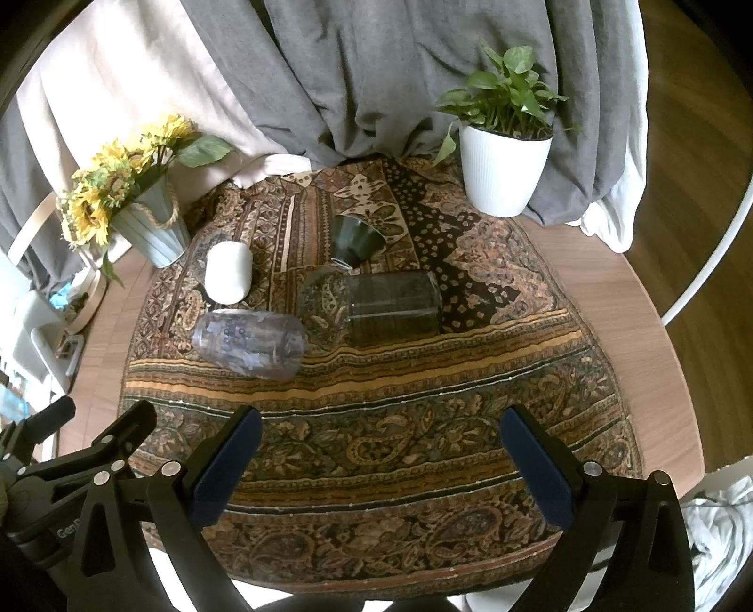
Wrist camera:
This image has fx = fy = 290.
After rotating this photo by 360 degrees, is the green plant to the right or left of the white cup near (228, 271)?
right

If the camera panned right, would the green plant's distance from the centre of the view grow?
no

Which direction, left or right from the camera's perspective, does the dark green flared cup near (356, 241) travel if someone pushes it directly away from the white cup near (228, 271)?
right

